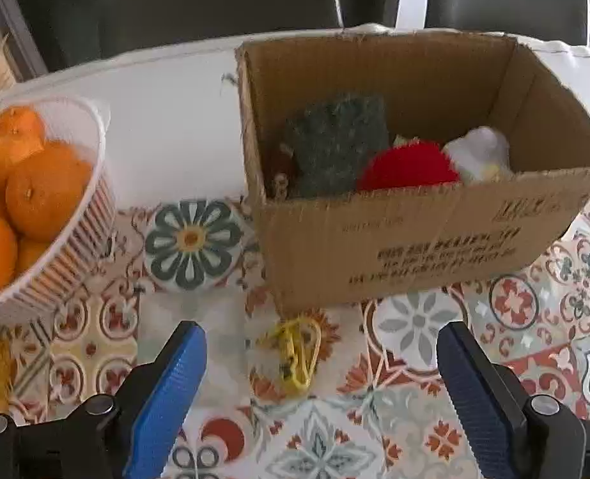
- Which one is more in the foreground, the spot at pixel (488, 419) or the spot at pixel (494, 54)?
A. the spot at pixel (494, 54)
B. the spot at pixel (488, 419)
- B. the spot at pixel (488, 419)
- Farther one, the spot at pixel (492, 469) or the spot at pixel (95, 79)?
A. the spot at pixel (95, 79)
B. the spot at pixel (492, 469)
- A. the spot at pixel (95, 79)
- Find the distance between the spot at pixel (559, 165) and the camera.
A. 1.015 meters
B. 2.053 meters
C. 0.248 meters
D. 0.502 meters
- C. 0.248 meters
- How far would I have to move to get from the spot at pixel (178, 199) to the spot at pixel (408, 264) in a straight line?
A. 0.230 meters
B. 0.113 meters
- A. 0.230 meters
